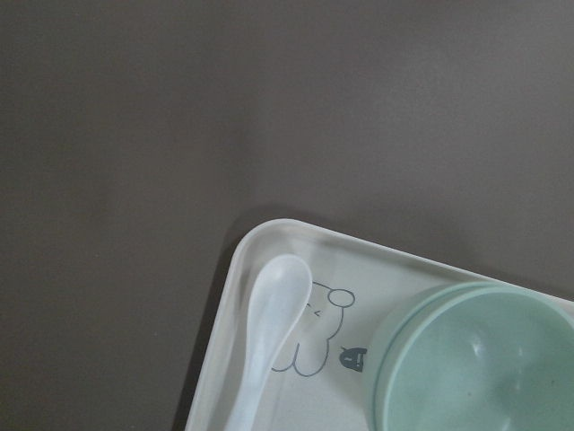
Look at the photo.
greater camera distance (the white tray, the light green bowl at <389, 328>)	The white tray.
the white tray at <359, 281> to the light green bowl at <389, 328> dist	5 centimeters.
